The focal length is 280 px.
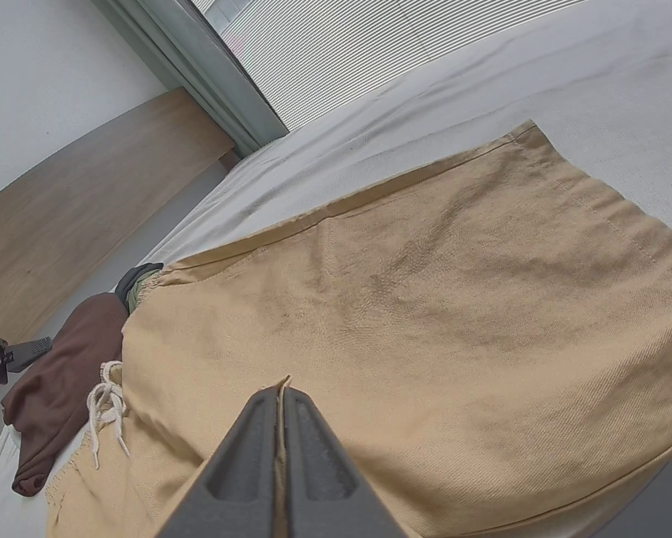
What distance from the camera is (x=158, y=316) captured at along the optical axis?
0.233 meters

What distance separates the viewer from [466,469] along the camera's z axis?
0.276 ft

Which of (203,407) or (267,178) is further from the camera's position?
(267,178)

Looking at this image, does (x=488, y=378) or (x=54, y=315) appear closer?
(x=488, y=378)

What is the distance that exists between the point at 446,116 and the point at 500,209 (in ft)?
0.734

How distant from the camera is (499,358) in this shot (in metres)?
0.114

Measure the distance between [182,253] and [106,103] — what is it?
0.919 meters

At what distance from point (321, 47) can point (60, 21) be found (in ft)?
3.903

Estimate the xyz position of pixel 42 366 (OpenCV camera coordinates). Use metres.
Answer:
(-0.418, 0.159, 0.261)

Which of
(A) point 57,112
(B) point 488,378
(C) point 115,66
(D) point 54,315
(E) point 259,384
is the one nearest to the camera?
(B) point 488,378

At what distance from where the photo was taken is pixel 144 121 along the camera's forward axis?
2.764ft

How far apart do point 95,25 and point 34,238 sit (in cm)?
108.0

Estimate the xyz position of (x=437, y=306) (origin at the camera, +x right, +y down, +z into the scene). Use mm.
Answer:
(55, 20, 151)

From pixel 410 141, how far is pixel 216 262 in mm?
288

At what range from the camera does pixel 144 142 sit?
32.99 inches

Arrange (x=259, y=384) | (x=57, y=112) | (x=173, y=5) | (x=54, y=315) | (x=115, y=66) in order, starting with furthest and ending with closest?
(x=115, y=66)
(x=173, y=5)
(x=57, y=112)
(x=54, y=315)
(x=259, y=384)

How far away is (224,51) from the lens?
92.2cm

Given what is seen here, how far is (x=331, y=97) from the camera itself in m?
1.027

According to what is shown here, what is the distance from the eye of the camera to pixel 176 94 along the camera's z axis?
38.21 inches

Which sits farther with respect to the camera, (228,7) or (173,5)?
(228,7)

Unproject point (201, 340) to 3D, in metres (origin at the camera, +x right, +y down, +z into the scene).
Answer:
(-0.098, 0.055, 0.190)

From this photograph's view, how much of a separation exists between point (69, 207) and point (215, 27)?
3.213 ft

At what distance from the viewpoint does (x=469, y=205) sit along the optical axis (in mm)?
188
